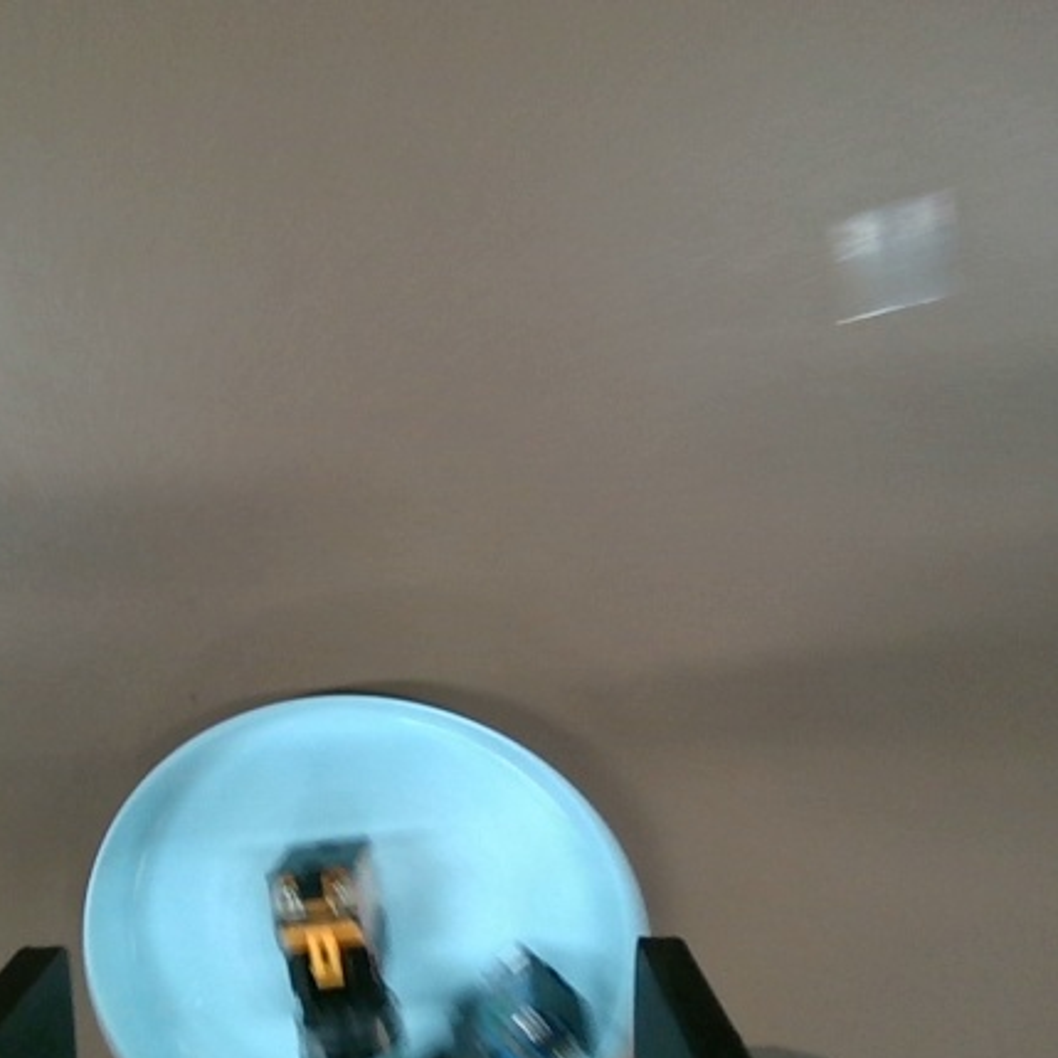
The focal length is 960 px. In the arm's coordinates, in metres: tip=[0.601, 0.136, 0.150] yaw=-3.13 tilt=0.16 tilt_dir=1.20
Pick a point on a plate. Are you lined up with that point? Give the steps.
Plate: pixel (496, 861)
Going straight down, the gripper lands at: (412, 700)
Gap right in the image: about 0.026 m
Gap up in the image: about -0.060 m
Image right, in the arm's axes = (cos(yaw), sin(yaw)) = (cos(-3.13), sin(-3.13)) = (-1.000, -0.012)
Image up, in the arm's axes = (-sin(yaw), cos(yaw)) = (0.012, -1.000)
Move = gap right * image right + gap up * image up = 0.026 * (-1.000, -0.012) + (-0.060) * (0.012, -1.000) = (-0.027, 0.060) m
Target = tip + move = (0.601, 0.136) + (-0.027, 0.060) = (0.574, 0.196) m
Distance to move = sqrt((-0.027)^2 + 0.060^2) = 0.066 m
Lined up (within 0.02 m)? 0.066 >= 0.02, so no
